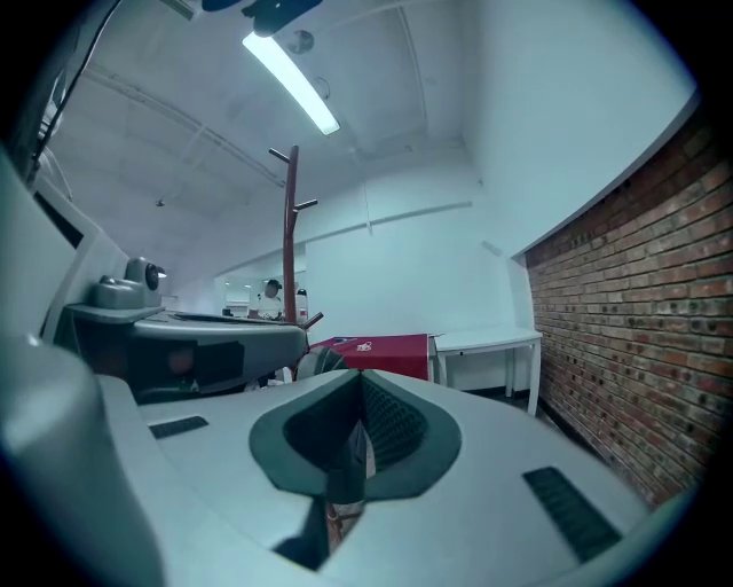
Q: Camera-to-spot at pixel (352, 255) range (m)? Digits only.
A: 2.15
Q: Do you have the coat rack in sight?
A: Yes
